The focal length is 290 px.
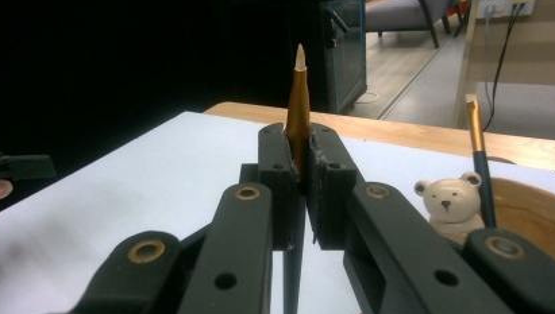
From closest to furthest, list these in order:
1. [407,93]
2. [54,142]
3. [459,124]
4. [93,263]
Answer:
[93,263] < [54,142] < [459,124] < [407,93]

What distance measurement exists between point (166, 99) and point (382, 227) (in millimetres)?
1393

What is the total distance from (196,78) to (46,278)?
4.189 feet

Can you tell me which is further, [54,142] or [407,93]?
[407,93]

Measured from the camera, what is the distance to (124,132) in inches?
46.21

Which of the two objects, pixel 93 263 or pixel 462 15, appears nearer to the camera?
pixel 93 263

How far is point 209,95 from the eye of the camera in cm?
155.1

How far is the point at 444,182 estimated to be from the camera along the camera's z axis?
0.168m

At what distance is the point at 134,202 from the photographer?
0.380m

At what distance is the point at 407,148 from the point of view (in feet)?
1.236

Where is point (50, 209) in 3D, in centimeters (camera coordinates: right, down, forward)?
(-31.6, 7.3, 40.1)

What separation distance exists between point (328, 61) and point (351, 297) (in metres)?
1.400

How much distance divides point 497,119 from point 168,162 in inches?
73.27

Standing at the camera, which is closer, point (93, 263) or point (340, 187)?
point (340, 187)

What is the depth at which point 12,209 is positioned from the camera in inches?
16.51

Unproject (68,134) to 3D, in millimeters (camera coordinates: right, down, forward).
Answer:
(-723, -79, 997)

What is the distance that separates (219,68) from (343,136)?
1217mm

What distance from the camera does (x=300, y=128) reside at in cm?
10.3

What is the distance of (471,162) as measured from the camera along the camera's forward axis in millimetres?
333

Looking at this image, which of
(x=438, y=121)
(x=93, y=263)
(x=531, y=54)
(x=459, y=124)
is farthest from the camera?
(x=438, y=121)

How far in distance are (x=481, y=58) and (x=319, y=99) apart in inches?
28.57

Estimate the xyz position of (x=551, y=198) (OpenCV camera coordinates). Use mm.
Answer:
(166, 25, 178)

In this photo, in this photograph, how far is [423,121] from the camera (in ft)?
5.719
